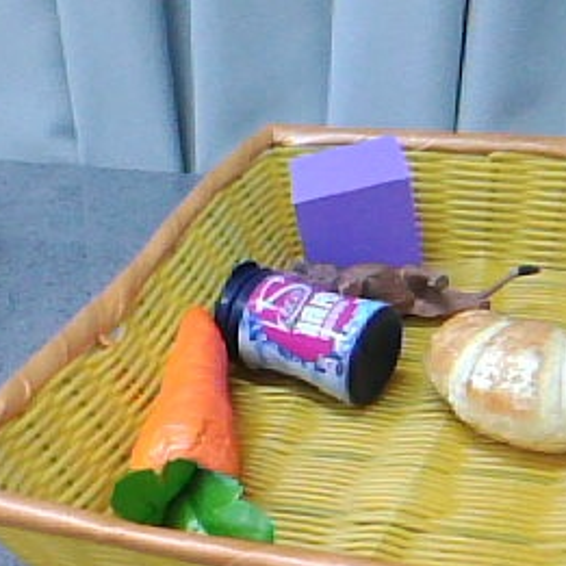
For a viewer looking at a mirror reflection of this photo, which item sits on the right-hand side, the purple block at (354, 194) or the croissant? The purple block
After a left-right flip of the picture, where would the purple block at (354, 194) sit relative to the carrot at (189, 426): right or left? Left
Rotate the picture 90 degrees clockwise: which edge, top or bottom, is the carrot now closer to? Top
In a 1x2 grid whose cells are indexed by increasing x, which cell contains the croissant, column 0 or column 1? Column 1
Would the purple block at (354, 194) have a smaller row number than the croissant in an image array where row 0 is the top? Yes
